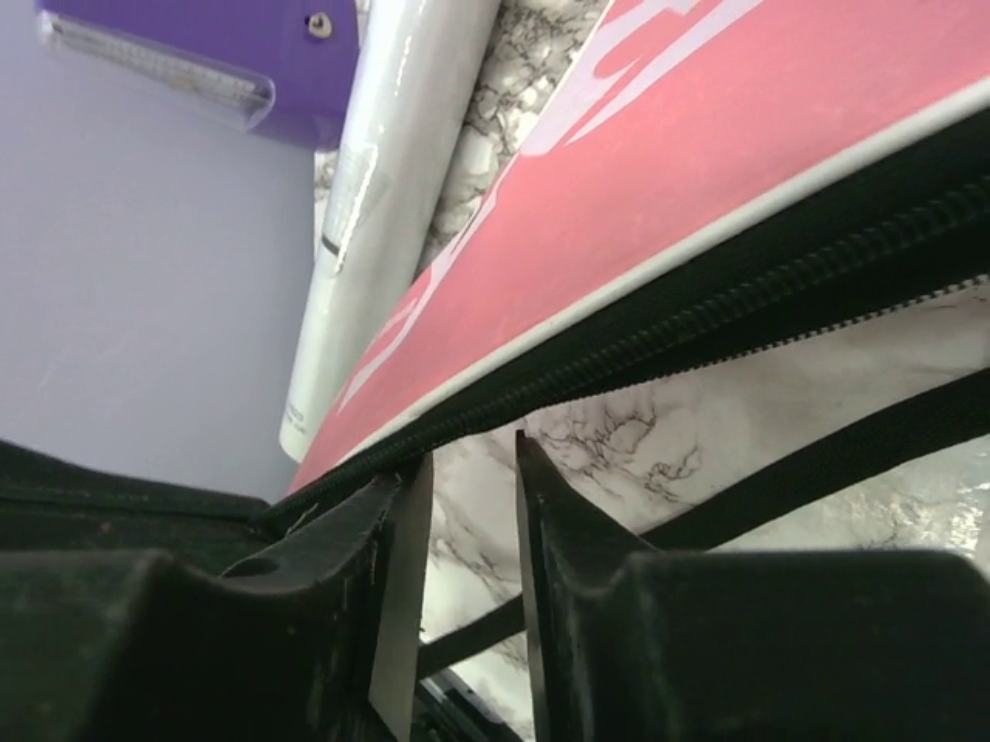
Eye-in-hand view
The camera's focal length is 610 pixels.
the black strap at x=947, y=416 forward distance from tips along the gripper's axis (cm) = 3
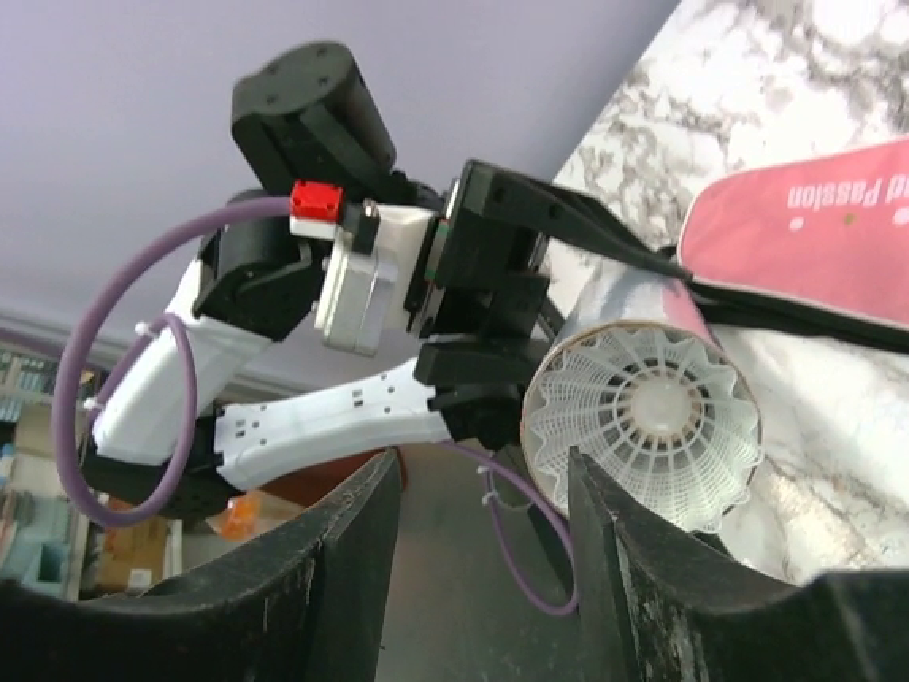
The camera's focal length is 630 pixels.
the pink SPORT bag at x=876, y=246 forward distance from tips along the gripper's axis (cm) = 25
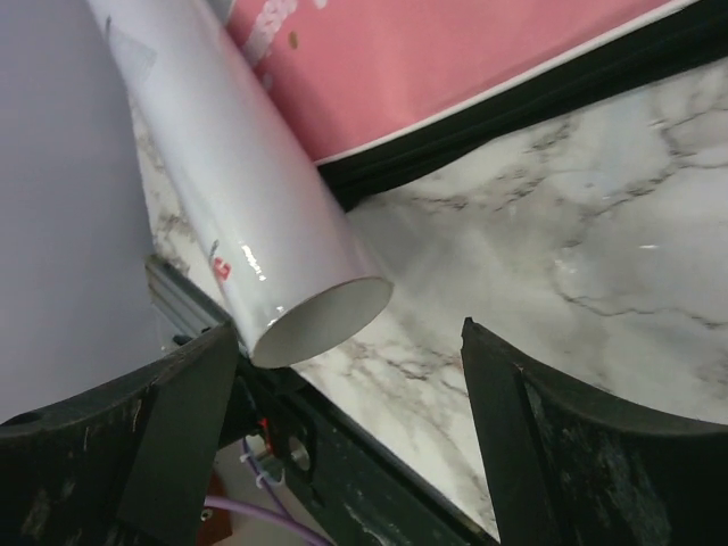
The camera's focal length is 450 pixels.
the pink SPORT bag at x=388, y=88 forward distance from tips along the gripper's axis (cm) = 10
